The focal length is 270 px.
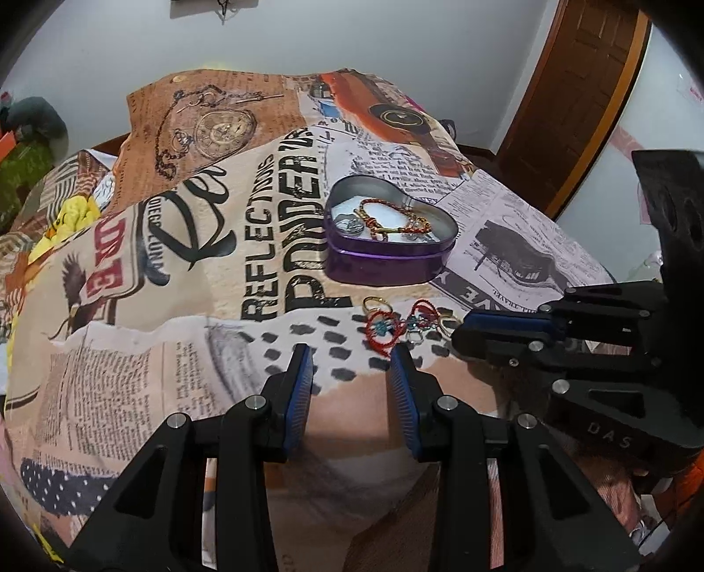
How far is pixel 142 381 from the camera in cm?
10.4

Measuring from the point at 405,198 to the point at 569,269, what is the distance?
0.677ft

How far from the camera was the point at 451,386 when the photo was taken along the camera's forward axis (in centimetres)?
12.6

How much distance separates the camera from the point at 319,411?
0.359 ft

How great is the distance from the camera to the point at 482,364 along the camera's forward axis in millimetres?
135

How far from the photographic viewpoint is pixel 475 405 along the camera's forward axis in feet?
0.38

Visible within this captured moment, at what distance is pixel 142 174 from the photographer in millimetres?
363

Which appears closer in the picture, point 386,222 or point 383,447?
point 383,447

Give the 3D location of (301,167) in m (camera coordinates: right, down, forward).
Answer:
(-0.051, -0.115, 0.250)

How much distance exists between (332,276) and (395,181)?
16.1 centimetres

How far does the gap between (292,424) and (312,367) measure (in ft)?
0.16

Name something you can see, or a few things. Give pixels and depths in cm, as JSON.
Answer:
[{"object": "newsprint-patterned cloth", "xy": [132, 396], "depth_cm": 9.7}, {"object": "purple heart tin", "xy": [387, 260], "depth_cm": 16.1}]

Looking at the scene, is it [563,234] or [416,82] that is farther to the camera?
[416,82]

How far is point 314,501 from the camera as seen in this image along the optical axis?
80 millimetres

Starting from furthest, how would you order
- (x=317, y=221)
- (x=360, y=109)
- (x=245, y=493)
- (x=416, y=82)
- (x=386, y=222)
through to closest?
(x=416, y=82) > (x=360, y=109) > (x=317, y=221) > (x=386, y=222) > (x=245, y=493)

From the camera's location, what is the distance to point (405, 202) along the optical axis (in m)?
0.21

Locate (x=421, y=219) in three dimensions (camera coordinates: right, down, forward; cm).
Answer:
(5.4, -5.0, 20.3)

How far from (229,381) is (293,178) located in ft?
0.63
